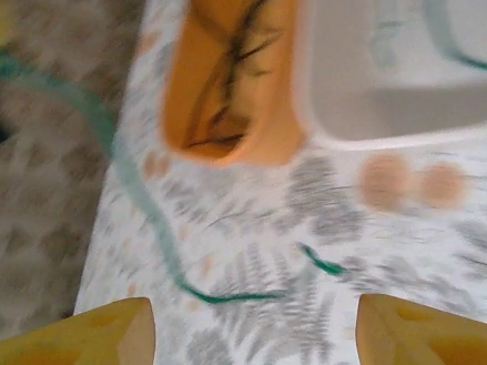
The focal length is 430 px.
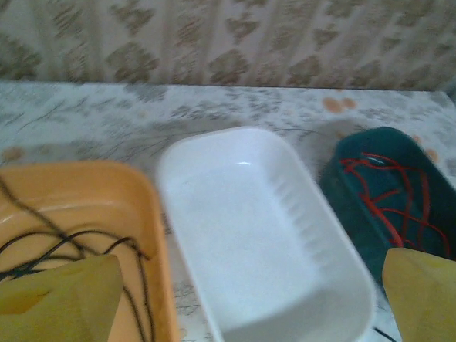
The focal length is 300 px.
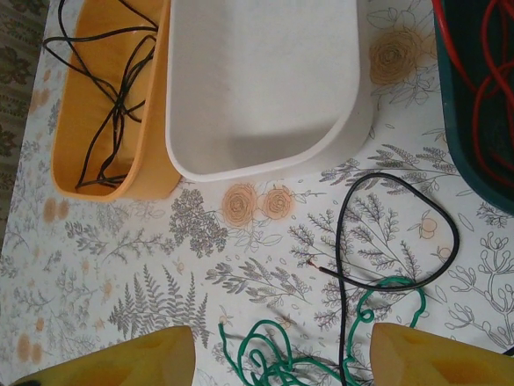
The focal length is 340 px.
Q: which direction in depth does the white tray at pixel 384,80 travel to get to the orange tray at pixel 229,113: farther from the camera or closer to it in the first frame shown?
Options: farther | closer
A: farther
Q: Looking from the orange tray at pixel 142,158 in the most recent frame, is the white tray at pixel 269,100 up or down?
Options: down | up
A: up
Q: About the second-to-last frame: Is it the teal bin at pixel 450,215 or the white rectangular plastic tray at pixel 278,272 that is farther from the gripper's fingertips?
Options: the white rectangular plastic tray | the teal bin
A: the teal bin
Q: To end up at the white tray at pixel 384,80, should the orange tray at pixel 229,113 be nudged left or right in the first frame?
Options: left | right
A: right
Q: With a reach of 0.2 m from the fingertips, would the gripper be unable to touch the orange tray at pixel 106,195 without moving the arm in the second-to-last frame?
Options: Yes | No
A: Yes
